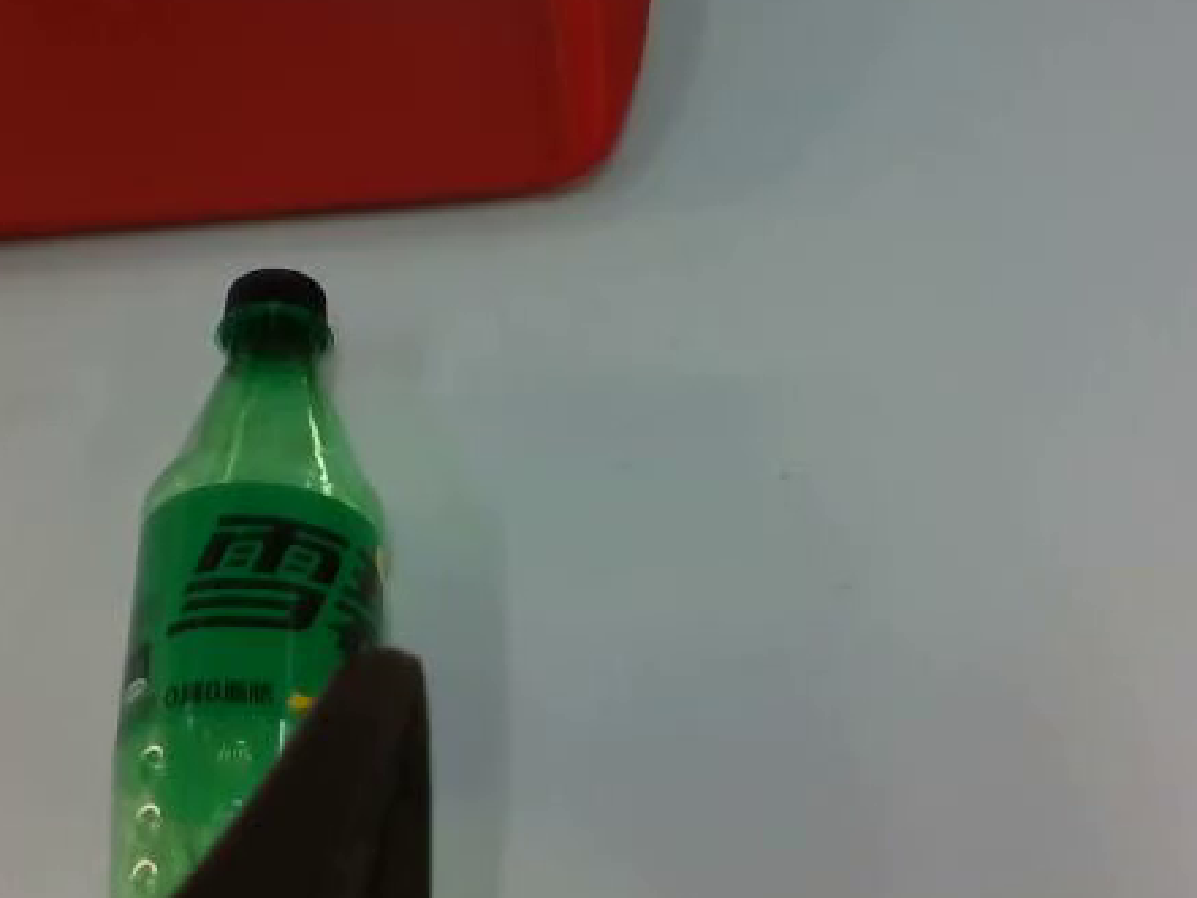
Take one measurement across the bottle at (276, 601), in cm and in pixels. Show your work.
True span ≈ 5.7 cm
Endpoints: (137, 584), (380, 614)
Apparent span = √((380 − 137)² + (614 − 584)²) = 245 px
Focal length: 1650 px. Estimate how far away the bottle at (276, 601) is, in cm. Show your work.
Depth = focal length × true span ÷ apparent span = 1650 × 5.7 ÷ 245 = 38.4 cm
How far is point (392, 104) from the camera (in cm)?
55.5
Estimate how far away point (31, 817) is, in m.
0.41
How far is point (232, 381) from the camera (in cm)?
43.7
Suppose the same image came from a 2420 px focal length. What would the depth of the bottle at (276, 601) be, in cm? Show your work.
Depth = focal length × true span ÷ apparent span = 2420 × 5.7 ÷ 245 = 56.3 cm
